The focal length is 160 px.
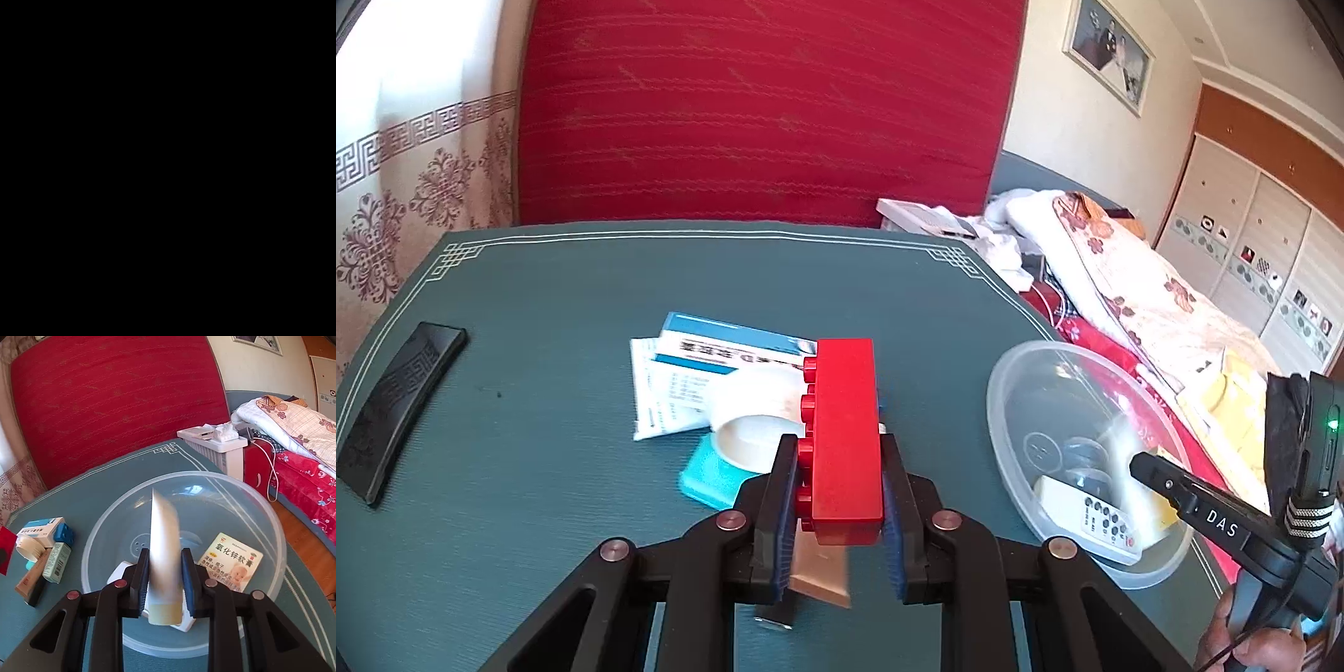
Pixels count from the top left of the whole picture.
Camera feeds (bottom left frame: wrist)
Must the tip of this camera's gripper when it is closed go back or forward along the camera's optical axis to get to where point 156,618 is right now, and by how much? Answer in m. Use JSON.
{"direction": "back", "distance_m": 0.041}

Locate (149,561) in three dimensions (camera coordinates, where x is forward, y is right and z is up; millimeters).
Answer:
(104, -12, -39)

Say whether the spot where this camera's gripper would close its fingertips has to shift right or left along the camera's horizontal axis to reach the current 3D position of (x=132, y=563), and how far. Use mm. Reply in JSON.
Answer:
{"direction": "left", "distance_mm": 41}

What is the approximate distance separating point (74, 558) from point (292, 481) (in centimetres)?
127.9

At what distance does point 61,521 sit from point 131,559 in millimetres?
168

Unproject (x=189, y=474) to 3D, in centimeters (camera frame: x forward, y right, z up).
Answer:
(22.9, 3.2, 4.3)

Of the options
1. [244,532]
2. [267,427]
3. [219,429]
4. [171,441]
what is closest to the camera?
[244,532]

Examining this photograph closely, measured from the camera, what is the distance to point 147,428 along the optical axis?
43.28 inches

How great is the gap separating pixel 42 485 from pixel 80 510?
1054mm

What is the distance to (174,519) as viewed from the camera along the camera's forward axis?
0.123 metres

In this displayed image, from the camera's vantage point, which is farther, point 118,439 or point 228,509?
point 118,439

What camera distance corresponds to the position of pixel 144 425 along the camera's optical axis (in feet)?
3.550

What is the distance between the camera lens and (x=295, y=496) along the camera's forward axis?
889mm

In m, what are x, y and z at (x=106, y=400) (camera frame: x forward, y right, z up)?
(0.901, -0.431, 0.750)

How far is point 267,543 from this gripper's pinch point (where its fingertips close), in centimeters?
10.7

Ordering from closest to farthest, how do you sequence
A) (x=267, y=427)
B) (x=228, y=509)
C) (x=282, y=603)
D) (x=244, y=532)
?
(x=282, y=603) → (x=244, y=532) → (x=228, y=509) → (x=267, y=427)

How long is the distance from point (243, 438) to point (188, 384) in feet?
2.390

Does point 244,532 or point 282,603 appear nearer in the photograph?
point 282,603

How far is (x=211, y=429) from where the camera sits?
3.204 feet

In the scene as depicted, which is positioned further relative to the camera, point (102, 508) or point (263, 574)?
point (102, 508)

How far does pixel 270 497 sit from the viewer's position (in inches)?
44.04

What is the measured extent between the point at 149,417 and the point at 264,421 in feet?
2.980

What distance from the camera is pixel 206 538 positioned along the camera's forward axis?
0.185 metres

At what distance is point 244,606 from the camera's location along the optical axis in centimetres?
6.0

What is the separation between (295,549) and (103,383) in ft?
5.728

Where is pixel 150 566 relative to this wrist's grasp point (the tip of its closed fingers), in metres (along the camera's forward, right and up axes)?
(-0.026, -0.010, 0.002)

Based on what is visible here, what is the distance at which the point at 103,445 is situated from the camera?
104.5 centimetres
